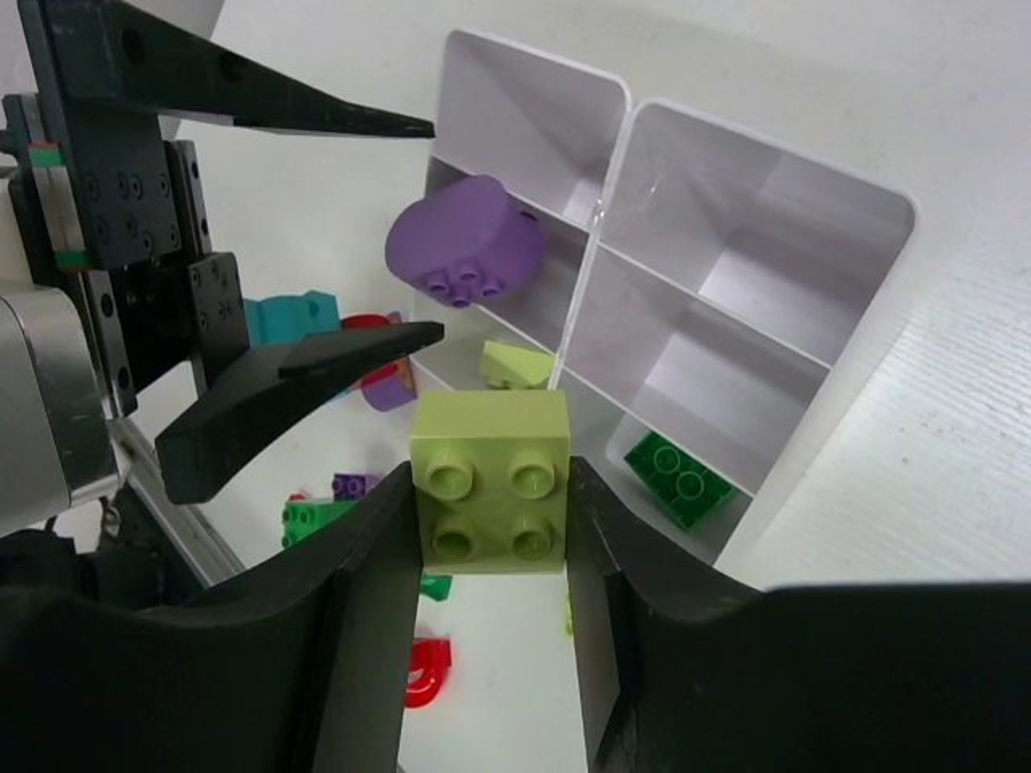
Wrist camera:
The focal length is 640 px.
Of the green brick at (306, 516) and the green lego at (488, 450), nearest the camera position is the green lego.
